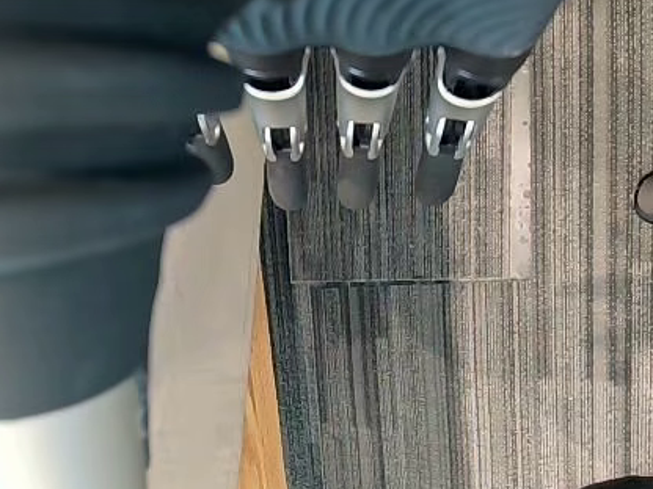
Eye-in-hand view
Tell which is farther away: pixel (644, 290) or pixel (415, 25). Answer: pixel (644, 290)
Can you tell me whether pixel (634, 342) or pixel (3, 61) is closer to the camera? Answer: pixel (3, 61)
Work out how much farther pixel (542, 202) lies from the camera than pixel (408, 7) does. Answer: about 499 mm
